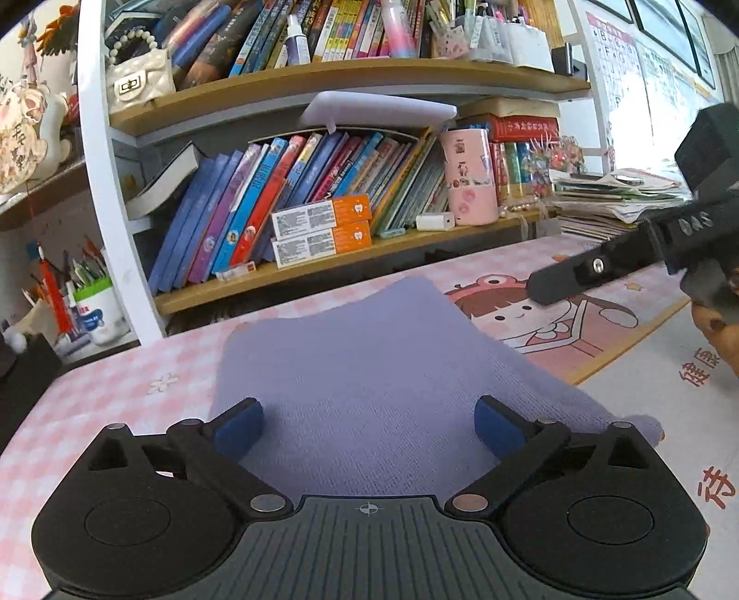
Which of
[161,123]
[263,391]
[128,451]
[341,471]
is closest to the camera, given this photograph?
[128,451]

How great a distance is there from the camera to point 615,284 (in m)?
0.336

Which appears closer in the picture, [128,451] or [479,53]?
[128,451]

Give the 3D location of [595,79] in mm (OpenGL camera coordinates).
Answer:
(493, 524, -495)

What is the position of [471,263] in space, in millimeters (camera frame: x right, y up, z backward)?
(148, 81, -488)

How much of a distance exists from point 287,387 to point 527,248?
485 mm

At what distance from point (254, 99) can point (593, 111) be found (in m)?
0.772

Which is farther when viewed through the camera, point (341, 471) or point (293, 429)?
point (293, 429)

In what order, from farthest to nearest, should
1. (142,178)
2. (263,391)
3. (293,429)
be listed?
1. (142,178)
2. (263,391)
3. (293,429)

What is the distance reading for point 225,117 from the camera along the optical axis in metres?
0.455

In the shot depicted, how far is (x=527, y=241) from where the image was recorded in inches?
21.66

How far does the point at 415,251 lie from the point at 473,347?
15.91 inches

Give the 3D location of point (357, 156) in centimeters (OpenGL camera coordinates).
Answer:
(-2.1, 25.8, -50.7)

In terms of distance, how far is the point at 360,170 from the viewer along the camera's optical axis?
51.7cm

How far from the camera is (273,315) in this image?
42.5 cm

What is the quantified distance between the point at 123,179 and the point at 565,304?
0.654 metres

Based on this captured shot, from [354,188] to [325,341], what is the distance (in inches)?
15.41

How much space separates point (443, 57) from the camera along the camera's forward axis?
1.539ft

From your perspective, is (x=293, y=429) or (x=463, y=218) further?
(x=463, y=218)

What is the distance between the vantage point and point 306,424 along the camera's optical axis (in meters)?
0.136

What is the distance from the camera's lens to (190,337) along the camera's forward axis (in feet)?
1.328

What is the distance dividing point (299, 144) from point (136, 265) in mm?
300

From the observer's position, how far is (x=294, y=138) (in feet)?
1.556
